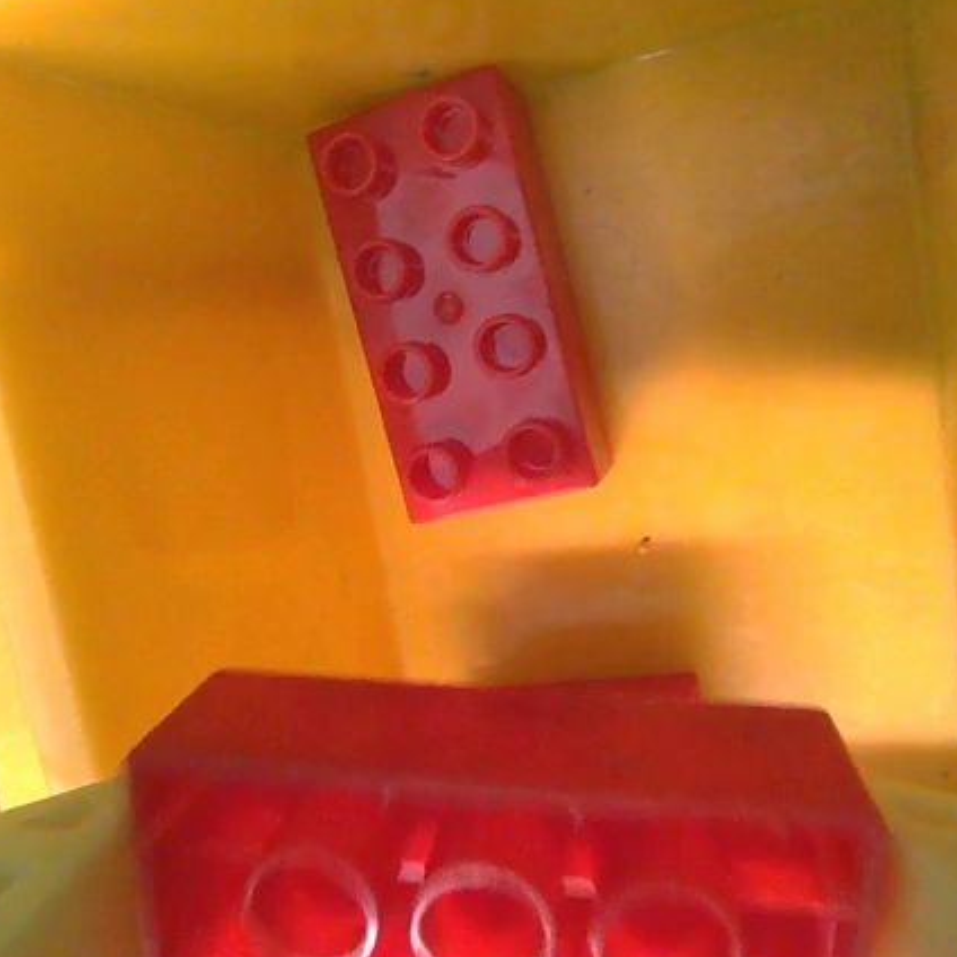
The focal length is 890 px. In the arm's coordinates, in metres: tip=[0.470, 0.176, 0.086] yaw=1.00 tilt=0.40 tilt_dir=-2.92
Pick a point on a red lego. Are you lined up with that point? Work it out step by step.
Red lego: at (502, 840)
Where the gripper would land: (495, 815)
Error right in the picture: about 0.006 m
Error up in the picture: about 0.010 m, after correcting for the viewing angle (in raw pixels, the point is below the landing spot)
Picture right, in the arm's axes = (cos(yaw), sin(yaw)) = (cos(1.00), sin(1.00)) = (0.540, 0.841)
Picture up, in the arm's axes = (-sin(yaw), cos(yaw)) = (-0.841, 0.540)
Move = error right * picture right + error up * picture up = 0.006 * (0.540, 0.841) + 0.010 * (-0.841, 0.540) = (-0.005, 0.010) m
Goal = tip + move = (0.470, 0.176) + (-0.005, 0.010) = (0.465, 0.186) m
Length of the move = sqrt((-0.005)^2 + 0.010^2) = 0.011 m
Lined up (within 0.02 m)? 0.011 < 0.02, so yes
